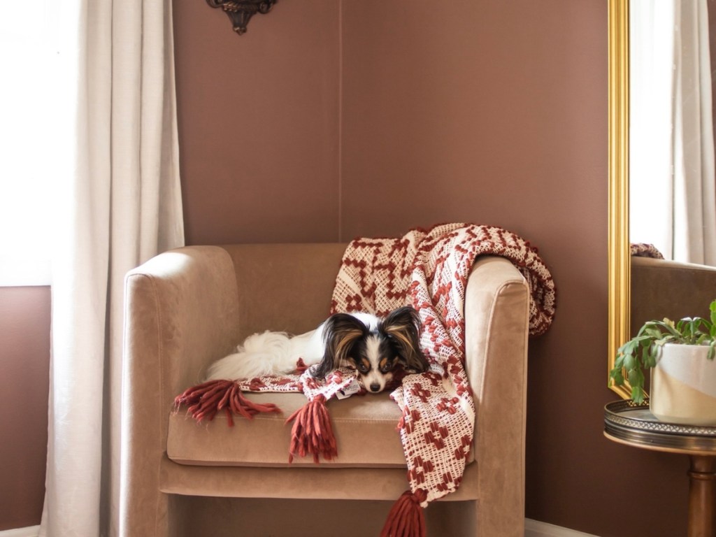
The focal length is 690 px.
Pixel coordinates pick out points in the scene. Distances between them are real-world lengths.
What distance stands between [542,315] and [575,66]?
2.80 feet

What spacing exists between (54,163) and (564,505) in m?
2.19

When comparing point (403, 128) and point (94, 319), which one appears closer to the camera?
point (94, 319)

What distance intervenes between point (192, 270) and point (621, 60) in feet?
4.94

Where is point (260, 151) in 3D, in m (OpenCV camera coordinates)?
(-0.43, -0.51, 3.05)

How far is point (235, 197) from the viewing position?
2.99m

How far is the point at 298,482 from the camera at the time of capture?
1.86 meters

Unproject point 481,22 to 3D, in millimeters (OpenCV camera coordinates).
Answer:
(468, -934, 2633)

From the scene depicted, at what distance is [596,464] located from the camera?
92.0 inches

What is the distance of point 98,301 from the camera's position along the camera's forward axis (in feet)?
8.23

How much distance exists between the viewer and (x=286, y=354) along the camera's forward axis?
2359 mm

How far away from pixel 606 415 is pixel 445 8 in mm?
1717

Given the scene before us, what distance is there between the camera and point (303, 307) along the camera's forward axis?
2703mm

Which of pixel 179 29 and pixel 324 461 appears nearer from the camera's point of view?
pixel 324 461

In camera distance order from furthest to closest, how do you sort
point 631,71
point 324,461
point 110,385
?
point 110,385, point 631,71, point 324,461

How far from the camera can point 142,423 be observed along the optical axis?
188cm

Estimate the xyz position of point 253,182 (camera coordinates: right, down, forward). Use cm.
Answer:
(-46, -37, 303)

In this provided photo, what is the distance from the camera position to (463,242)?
2268 millimetres

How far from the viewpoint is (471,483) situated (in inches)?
71.9

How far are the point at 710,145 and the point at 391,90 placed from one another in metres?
1.42

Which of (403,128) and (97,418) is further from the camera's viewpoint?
(403,128)

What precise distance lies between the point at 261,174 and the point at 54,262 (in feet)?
3.15

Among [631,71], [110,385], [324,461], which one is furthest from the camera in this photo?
[110,385]
